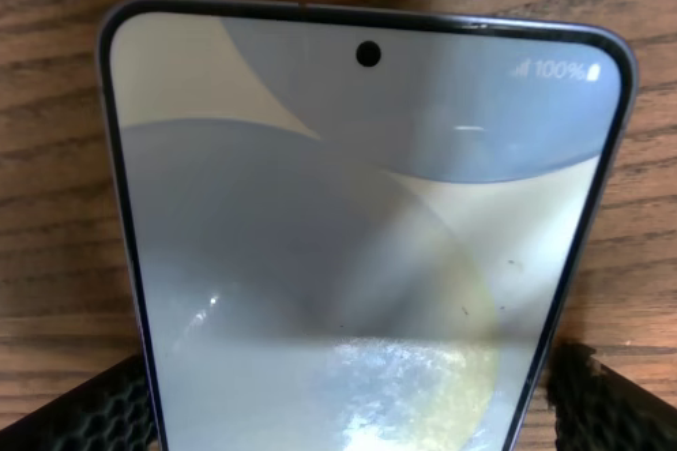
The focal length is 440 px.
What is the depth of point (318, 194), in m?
0.072
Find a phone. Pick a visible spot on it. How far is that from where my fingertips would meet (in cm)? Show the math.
Where the fingertips would meet: at (338, 379), depth ≈ 9.5 cm
Phone: at (364, 149), depth ≈ 6.9 cm
Forward = object depth - fingertip depth = 6.9 - 9.5 = -2.6 cm
Right of the fingertips ≈ 0.4 cm
Down from the fingertips ≈ -4.5 cm
Distance = √(forward² + right² + down²) = √((-2.6)² + 0.4² + (-4.5)²) = 5.2 cm
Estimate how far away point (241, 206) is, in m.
0.073
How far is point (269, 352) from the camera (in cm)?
8.6
